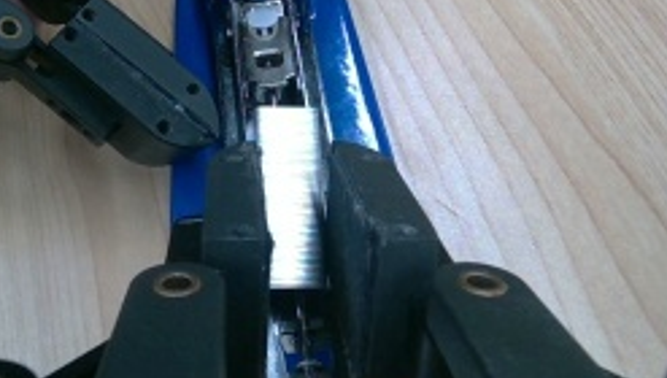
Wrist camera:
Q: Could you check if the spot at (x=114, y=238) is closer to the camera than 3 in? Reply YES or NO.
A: NO.
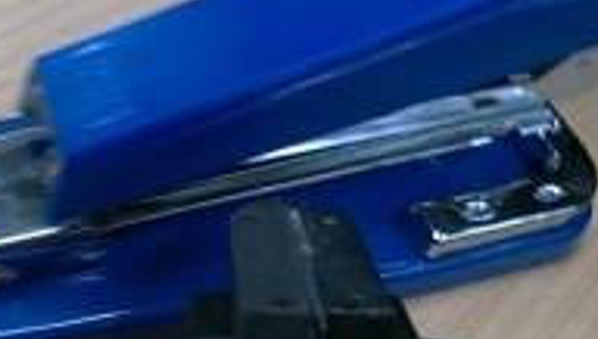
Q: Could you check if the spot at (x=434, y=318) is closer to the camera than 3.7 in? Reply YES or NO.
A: NO.
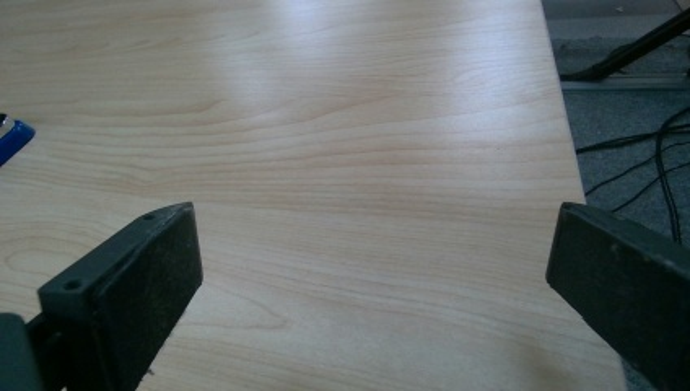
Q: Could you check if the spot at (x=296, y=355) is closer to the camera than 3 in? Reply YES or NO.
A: NO.
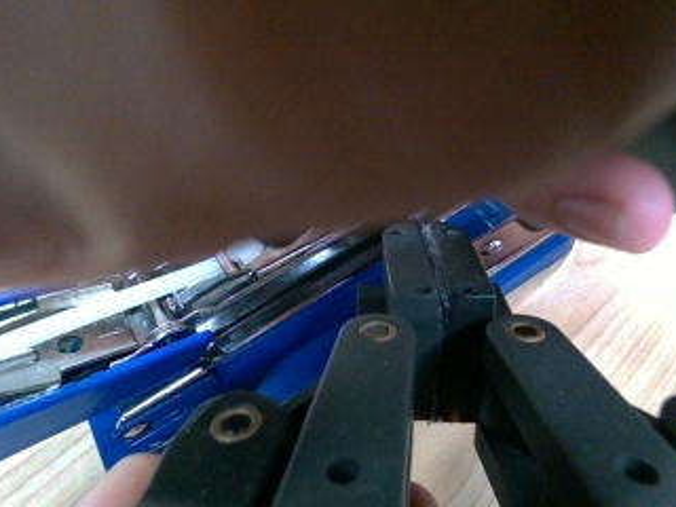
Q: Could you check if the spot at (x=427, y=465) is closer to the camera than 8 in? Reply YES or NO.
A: YES.
